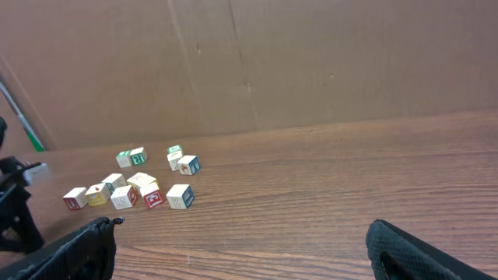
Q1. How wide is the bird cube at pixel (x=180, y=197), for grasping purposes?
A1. 45 mm

